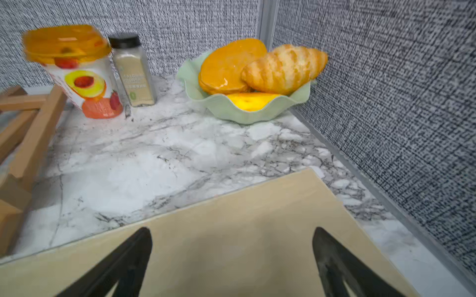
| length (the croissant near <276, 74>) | 0.117 metres |
